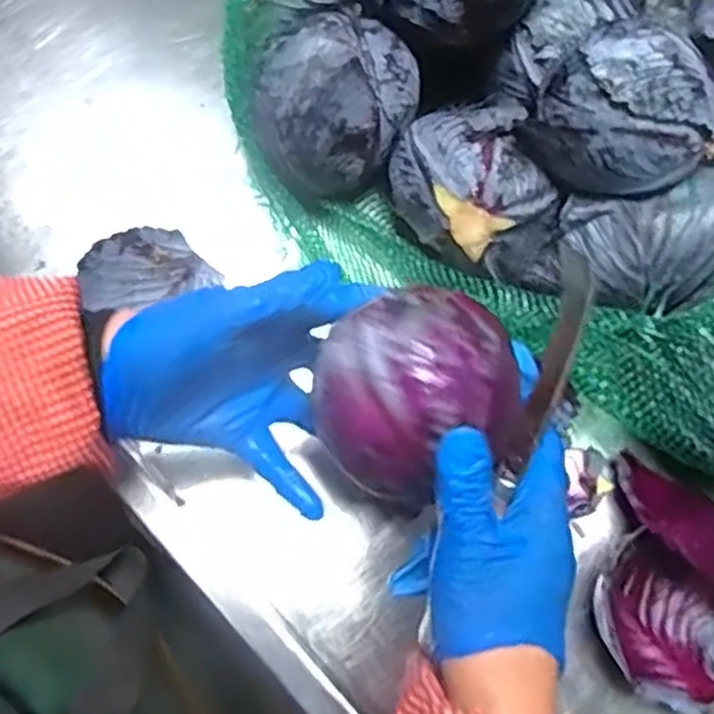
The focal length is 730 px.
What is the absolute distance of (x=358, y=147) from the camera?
0.484 meters

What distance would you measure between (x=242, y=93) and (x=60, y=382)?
0.836 ft

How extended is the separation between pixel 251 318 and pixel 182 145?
0.302 meters

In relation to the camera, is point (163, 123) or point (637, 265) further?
point (163, 123)

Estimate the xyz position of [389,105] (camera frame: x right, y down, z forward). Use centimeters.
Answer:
(2.1, -16.9, 46.9)

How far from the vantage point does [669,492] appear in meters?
0.516

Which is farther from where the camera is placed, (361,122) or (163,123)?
(163,123)

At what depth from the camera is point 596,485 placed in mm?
511

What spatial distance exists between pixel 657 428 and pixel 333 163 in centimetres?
27.0

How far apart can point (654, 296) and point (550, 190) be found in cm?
9.2

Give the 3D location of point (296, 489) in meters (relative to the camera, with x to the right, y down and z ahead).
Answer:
(-0.032, 0.065, 0.379)

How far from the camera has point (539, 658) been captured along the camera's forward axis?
0.318 meters

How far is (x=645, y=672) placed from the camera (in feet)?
1.630

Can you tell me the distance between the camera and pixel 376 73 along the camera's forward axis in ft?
1.502

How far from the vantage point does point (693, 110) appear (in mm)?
421

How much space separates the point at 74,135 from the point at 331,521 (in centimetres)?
36.4

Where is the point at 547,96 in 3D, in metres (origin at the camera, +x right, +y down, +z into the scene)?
(0.122, -0.171, 0.460)

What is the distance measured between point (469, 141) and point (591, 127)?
79mm

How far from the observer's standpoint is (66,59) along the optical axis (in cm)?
57.2

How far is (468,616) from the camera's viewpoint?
1.024 ft
